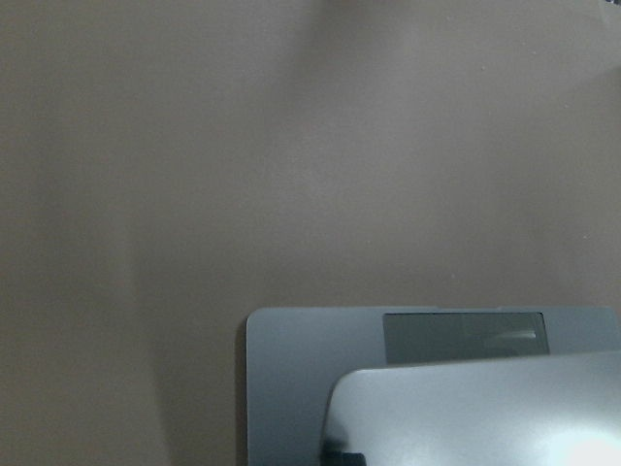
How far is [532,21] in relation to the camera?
0.421 metres

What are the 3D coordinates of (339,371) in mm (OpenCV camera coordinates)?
(17, 79, 262)

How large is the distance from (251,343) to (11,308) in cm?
11.7

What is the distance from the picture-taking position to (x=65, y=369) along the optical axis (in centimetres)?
21.3

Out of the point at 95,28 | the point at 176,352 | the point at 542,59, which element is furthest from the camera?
the point at 542,59

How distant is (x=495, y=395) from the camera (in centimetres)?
26.4

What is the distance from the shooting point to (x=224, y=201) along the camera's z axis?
0.863 ft

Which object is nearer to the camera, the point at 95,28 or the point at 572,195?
the point at 95,28

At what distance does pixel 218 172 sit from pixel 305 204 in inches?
2.23

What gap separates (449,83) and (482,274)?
154mm

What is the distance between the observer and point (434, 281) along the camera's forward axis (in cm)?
31.0

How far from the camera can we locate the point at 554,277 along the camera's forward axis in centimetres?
36.0

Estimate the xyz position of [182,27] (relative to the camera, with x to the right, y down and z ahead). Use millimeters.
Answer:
(-78, -127, 276)

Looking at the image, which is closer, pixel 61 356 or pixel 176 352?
pixel 61 356

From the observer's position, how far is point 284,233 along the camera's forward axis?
0.898ft

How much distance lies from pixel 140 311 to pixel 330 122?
6.68 inches

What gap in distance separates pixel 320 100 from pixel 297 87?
0.018 metres

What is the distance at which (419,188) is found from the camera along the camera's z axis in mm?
324

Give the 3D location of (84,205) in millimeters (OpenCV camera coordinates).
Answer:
(-116, -15, 232)

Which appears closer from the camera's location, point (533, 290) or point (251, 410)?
point (251, 410)

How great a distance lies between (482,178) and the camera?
0.351 meters

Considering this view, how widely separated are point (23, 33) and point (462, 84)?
0.304m

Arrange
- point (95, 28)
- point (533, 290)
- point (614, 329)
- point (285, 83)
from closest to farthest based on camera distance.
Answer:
1. point (95, 28)
2. point (285, 83)
3. point (533, 290)
4. point (614, 329)
